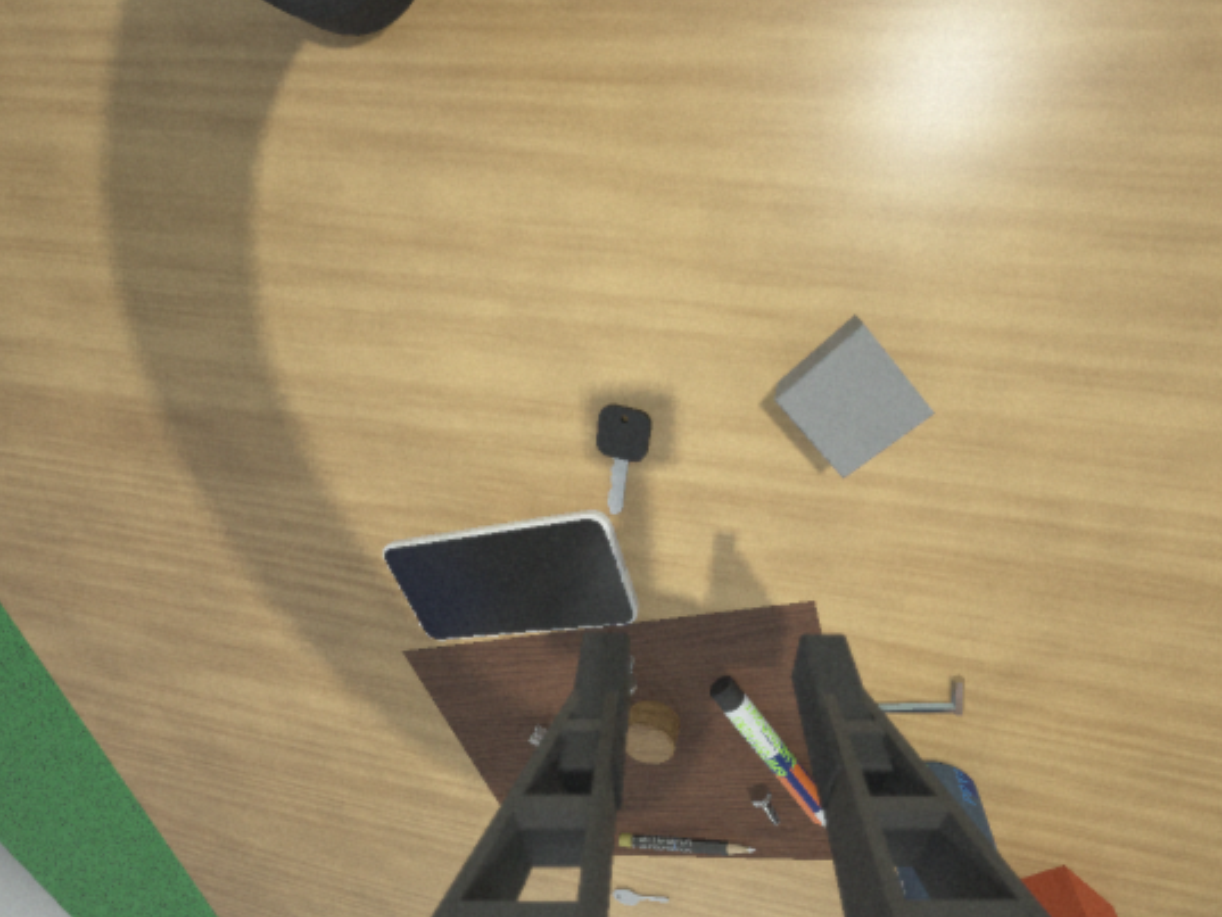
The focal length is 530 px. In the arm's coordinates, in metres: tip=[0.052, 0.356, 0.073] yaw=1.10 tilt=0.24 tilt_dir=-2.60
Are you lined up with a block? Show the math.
Block: at (852, 399)
Going straight down, the gripper lands at: (757, 442)
Error right in the image ~ 0.035 m
Error up in the image ~ 0.031 m
Image right, in the arm's axes = (cos(yaw), sin(yaw)) = (cos(1.10), sin(1.10)) = (0.454, 0.891)
Image up, in the arm's axes = (-sin(yaw), cos(yaw)) = (-0.891, 0.454)
Move = error right * image right + error up * image up = 0.035 * (0.454, 0.891) + 0.031 * (-0.891, 0.454) = (-0.012, 0.045) m
New position = tip + move = (0.052, 0.356) + (-0.012, 0.045) = (0.040, 0.401) m
Distance to move = sqrt((-0.012)**2 + 0.045**2) = 0.047 m
Lined up (within 0.02 m)? 0.047 >= 0.02, so no
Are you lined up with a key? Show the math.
Key: at (622, 444)
Going straight down, the gripper lands at: (757, 442)
Error right in the image ~ -0.066 m
Error up in the image ~ -0.005 m
Image right, in the arm's axes = (cos(yaw), sin(yaw)) = (cos(1.10), sin(1.10)) = (0.454, 0.891)
Image up, in the arm's axes = (-sin(yaw), cos(yaw)) = (-0.891, 0.454)
Move = error right * image right + error up * image up = -0.066 * (0.454, 0.891) + (-0.005) * (-0.891, 0.454) = (-0.026, -0.061) m
New position = tip + move = (0.052, 0.356) + (-0.026, -0.061) = (0.026, 0.295) m
Distance to move = sqrt((-0.026)**2 + (-0.061)**2) = 0.066 m
Lined up (within 0.02 m)? 0.066 >= 0.02, so no
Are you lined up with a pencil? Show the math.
Pencil: at (681, 845)
Going straight down, the gripper lands at: (757, 442)
Error right in the image ~ -0.029 m
Error up in the image ~ -0.316 m
Image right, in the arm's axes = (cos(yaw), sin(yaw)) = (cos(1.10), sin(1.10)) = (0.454, 0.891)
Image up, in the arm's axes = (-sin(yaw), cos(yaw)) = (-0.891, 0.454)
Move = error right * image right + error up * image up = -0.029 * (0.454, 0.891) + (-0.316) * (-0.891, 0.454) = (0.268, -0.169) m
New position = tip + move = (0.052, 0.356) + (0.268, -0.169) = (0.320, 0.187) m
Distance to move = sqrt(0.268**2 + (-0.169)**2) = 0.317 m
Lined up (within 0.02 m)? 0.317 >= 0.02, so no
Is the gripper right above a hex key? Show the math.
Hex key: at (931, 706)
Going straight down, the gripper lands at: (757, 442)
Error right in the image ~ 0.110 m
Error up in the image ~ -0.144 m
Image right, in the arm's axes = (cos(yaw), sin(yaw)) = (cos(1.10), sin(1.10)) = (0.454, 0.891)
Image up, in the arm's axes = (-sin(yaw), cos(yaw)) = (-0.891, 0.454)
Move = error right * image right + error up * image up = 0.110 * (0.454, 0.891) + (-0.144) * (-0.891, 0.454) = (0.178, 0.033) m
New position = tip + move = (0.052, 0.356) + (0.178, 0.033) = (0.230, 0.389) m
Distance to move = sqrt(0.178**2 + 0.033**2) = 0.181 m
Lined up (within 0.02 m)? 0.181 >= 0.02, so no
